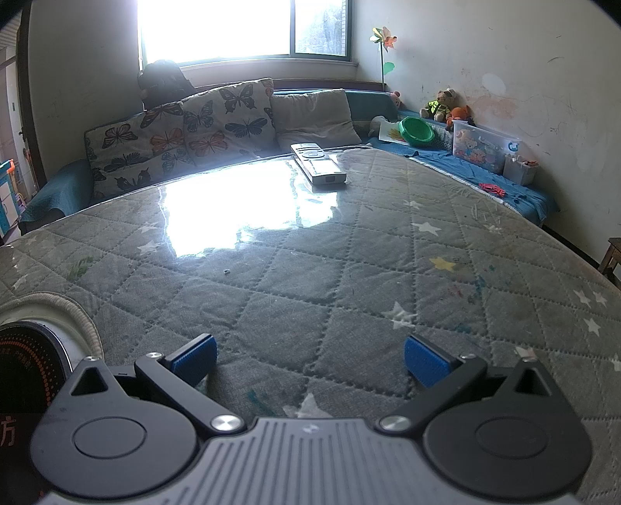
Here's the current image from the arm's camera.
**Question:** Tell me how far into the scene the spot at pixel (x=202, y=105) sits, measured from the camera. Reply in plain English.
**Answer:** From the viewpoint of this photo, the spot at pixel (x=202, y=105) is 1.37 m away.

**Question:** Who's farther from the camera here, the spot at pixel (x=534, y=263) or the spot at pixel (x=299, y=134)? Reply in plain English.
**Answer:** Of the spot at pixel (x=534, y=263) and the spot at pixel (x=299, y=134), the one sitting further away is the spot at pixel (x=299, y=134).

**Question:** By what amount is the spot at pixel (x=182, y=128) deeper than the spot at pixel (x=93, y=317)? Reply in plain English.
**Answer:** The camera's distance to the spot at pixel (x=182, y=128) is greater than its distance to the spot at pixel (x=93, y=317) by 1.19 m.

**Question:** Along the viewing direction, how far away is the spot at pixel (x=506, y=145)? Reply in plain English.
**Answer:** The spot at pixel (x=506, y=145) has a depth from the camera of 1.33 m.

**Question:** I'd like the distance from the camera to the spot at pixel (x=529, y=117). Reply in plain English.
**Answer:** The distance from the camera to the spot at pixel (x=529, y=117) is 1.25 m.

